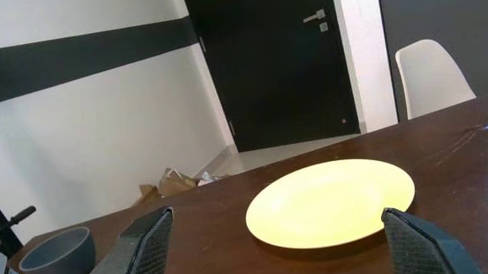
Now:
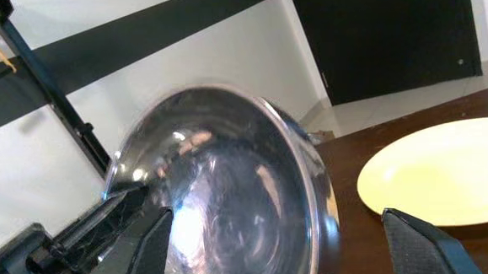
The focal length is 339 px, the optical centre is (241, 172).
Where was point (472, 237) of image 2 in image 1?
[336, 257]
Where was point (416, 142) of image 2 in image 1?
[298, 178]
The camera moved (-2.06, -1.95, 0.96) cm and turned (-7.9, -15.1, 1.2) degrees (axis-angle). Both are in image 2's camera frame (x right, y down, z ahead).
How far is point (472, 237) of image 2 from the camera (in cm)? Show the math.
Match in image 1: (336, 257)
Lens distortion: small
Corrected for the turn = (336, 257) rotated by (7.9, 15.1, -1.2) degrees = (440, 212)
Shift in x = 440 − 472 = -32 px
Pixels from centre = 440 − 241 = 199 px
Depth = (focal length × move right − pixels from centre × move ahead) / shift = (339 × (-2.06) − 199 × 0.96) / (-32) = (-698.34 − 191.04) / (-32) = -889.38 / (-32) = 27.8 cm
